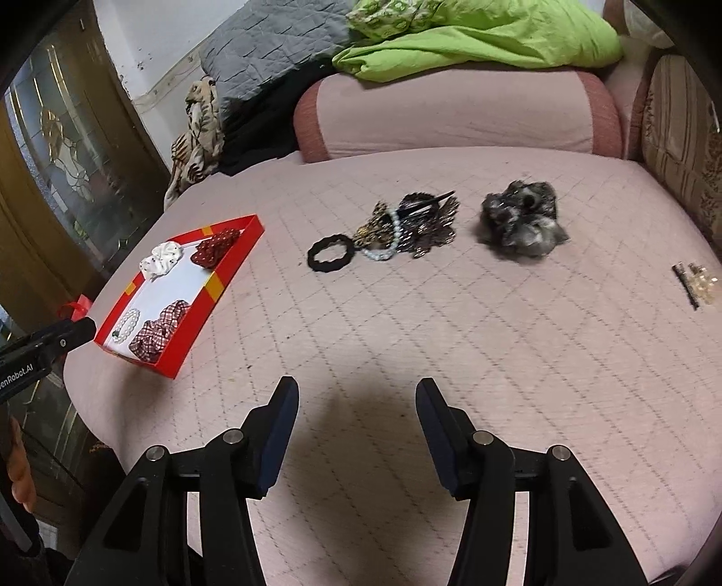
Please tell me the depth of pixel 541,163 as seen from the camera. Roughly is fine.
35 cm.
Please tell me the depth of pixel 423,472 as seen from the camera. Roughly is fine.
15 cm.
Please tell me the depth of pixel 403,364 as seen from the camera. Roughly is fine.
20 cm.
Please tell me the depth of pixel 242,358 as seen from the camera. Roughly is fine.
25 cm.
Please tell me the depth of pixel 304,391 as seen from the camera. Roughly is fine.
21 cm.
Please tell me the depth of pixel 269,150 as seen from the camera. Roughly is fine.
66 cm.
